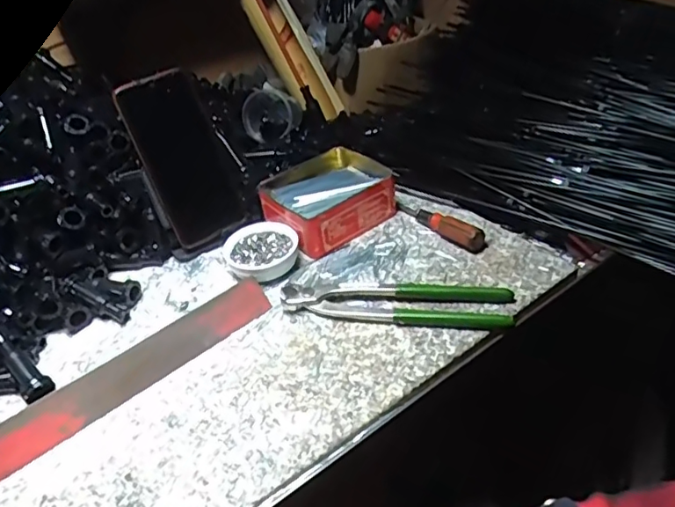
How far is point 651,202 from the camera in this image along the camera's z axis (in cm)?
53.4

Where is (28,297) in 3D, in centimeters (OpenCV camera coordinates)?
(-28.8, 4.1, 52.9)

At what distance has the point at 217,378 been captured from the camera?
0.462 meters

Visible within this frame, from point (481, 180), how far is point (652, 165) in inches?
6.40

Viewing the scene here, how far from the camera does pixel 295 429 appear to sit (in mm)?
413

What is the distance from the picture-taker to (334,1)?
0.803 meters

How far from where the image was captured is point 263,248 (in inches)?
22.51

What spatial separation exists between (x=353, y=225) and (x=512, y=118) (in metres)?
0.228

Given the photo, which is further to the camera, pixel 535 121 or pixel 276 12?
pixel 276 12

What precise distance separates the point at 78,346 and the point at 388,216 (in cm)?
33.2

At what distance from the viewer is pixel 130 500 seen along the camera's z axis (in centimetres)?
38.2

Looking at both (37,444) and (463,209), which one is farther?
(463,209)

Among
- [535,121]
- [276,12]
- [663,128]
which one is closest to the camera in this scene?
[663,128]

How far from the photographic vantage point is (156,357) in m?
0.478

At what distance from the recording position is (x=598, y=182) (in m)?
0.568

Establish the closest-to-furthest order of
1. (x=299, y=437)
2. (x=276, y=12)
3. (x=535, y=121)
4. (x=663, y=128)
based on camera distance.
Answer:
(x=299, y=437) < (x=663, y=128) < (x=535, y=121) < (x=276, y=12)

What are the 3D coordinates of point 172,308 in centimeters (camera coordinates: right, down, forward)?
(-15.6, 5.2, 53.8)

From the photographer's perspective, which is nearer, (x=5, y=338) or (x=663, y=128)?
(x=5, y=338)

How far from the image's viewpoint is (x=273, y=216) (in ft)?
1.967

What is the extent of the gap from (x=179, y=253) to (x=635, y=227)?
0.449 metres

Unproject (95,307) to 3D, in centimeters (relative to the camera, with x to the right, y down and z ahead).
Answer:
(-22.6, 5.0, 52.9)

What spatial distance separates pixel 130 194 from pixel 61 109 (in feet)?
0.381

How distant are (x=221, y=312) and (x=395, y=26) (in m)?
0.531
